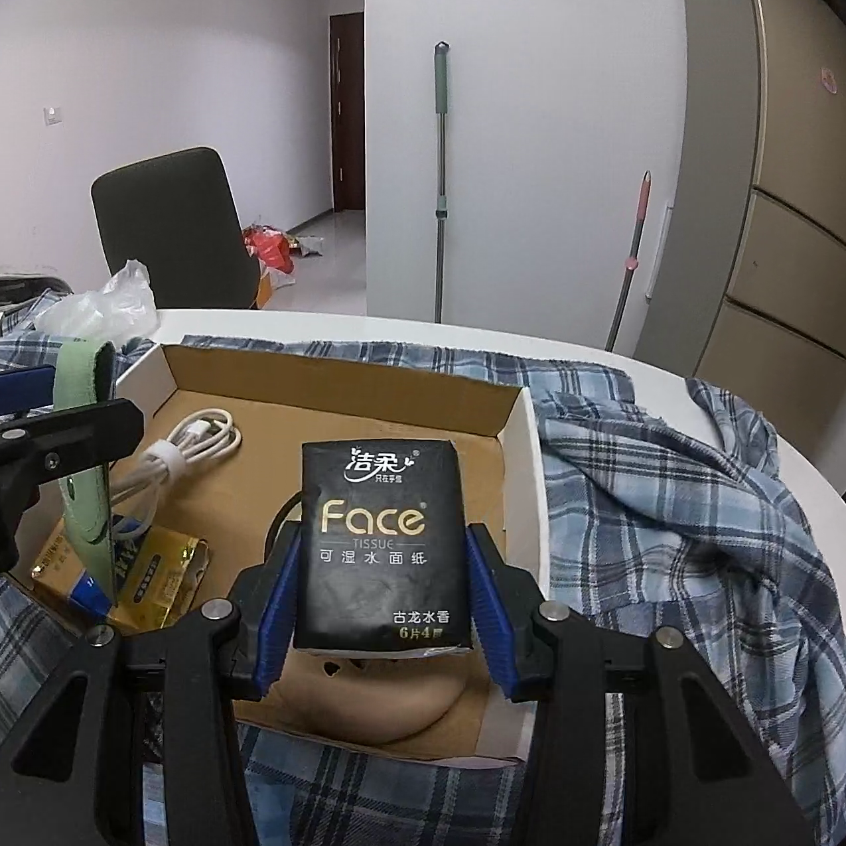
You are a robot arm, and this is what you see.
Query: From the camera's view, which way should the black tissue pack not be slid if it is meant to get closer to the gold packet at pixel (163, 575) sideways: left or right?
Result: Right.
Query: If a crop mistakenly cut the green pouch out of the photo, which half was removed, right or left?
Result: Left.
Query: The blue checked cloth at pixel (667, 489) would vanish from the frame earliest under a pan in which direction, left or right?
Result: Left.
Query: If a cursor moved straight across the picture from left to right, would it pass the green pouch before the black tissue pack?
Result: Yes.
